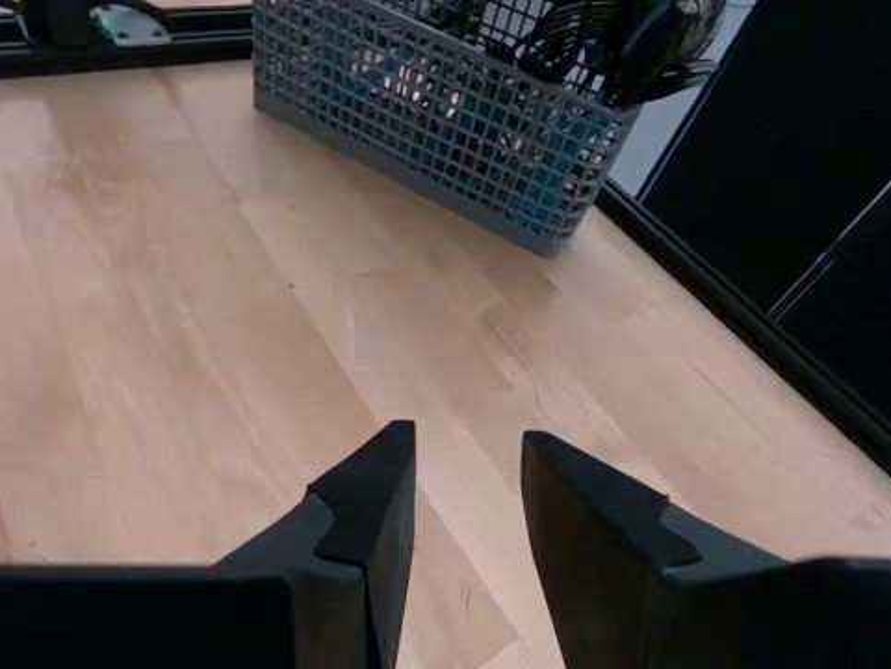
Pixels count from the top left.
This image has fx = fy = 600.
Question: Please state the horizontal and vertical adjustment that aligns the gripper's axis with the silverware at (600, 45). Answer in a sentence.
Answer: It's 108 millimeters to the right and 97 millimeters up in the gripper's frame.

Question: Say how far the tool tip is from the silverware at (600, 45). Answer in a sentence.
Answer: The silverware at (600, 45) is 366 millimeters away.

